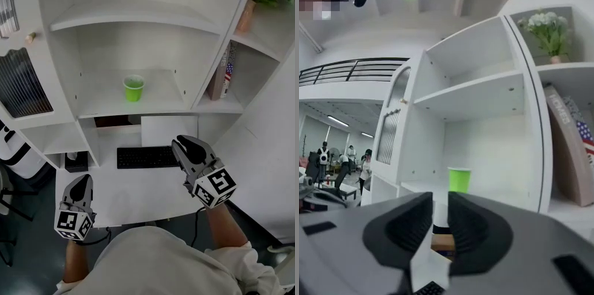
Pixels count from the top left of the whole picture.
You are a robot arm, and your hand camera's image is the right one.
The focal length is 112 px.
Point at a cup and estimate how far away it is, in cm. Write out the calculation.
Location: (460, 179)
Opposite edges: (448, 179), (469, 181)
Apparent size = √((469 - 448)² + (181 - 179)²) = 21 px
Actual size ≈ 5.9 cm
Depth = focal length · actual size / apparent size = 112 · 5.9 / 21 = 31.5 cm
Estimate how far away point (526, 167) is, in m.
0.345
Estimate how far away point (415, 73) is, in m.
0.475
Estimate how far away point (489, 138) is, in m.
0.461
